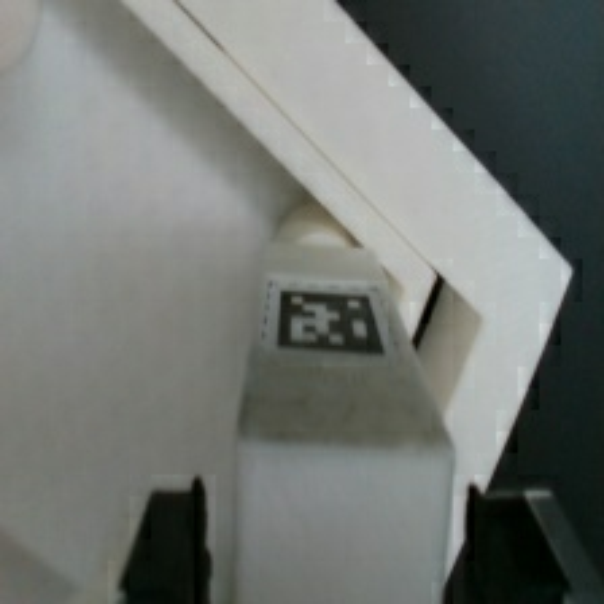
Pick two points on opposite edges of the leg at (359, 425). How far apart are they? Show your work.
Actual size ≈ 2.9 cm
Opposite edges: (238, 422), (443, 428)
Size in pixels = √((443 - 238)² + (428 - 422)²) = 205 px
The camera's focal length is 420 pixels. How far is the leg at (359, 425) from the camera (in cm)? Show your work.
Depth = focal length · actual size / size in pixels = 420 · 2.9 / 205 = 5.9 cm
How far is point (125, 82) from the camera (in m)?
0.133
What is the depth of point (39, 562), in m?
0.160
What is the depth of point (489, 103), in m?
0.143
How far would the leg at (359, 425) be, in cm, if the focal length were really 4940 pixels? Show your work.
Depth = focal length · actual size / size in pixels = 4940 · 2.9 / 205 = 69.9 cm
